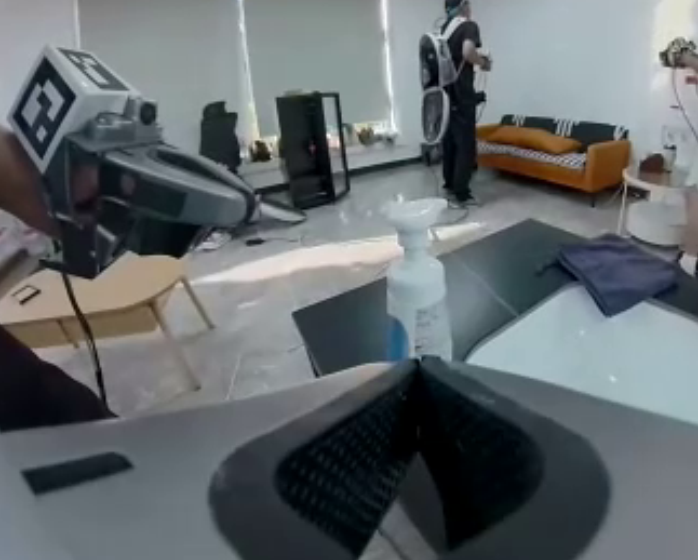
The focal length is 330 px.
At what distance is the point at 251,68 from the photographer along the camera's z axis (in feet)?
10.06

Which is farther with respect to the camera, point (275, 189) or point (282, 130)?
point (275, 189)

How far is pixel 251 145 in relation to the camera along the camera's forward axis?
11.186ft

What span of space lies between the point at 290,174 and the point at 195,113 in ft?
4.19

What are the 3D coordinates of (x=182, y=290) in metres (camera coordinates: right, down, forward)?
(-1.036, 0.096, 2.051)

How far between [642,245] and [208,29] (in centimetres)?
433.8

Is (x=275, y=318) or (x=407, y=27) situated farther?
(x=407, y=27)

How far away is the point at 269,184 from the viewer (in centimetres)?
329.8

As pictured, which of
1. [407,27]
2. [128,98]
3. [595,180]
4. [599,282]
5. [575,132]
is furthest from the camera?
[407,27]

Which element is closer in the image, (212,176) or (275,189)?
(212,176)

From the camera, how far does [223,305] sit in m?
1.87

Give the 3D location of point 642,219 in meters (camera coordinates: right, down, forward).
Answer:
(1.881, -0.295, 1.558)

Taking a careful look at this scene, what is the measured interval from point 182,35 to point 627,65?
14.161 feet

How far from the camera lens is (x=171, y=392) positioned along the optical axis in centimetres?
134.1

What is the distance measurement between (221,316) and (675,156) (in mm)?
2955

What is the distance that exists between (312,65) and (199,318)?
9.691 feet

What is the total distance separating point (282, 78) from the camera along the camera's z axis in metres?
3.20

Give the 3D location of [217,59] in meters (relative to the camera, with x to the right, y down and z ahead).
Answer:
(-1.503, -2.187, 2.913)

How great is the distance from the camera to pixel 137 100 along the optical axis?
22.4 cm

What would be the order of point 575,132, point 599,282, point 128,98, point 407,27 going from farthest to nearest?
point 407,27 > point 575,132 > point 599,282 > point 128,98

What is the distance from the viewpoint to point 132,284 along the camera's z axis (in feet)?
4.09

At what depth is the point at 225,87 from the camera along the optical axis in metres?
3.08

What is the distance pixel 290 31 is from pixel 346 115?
1169 millimetres
